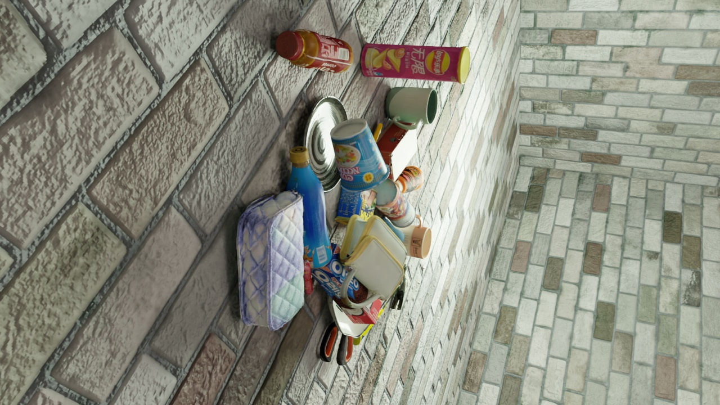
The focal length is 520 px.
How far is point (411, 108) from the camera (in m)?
1.17
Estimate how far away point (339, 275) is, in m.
0.99
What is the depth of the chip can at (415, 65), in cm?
103.9
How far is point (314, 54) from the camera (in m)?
0.80
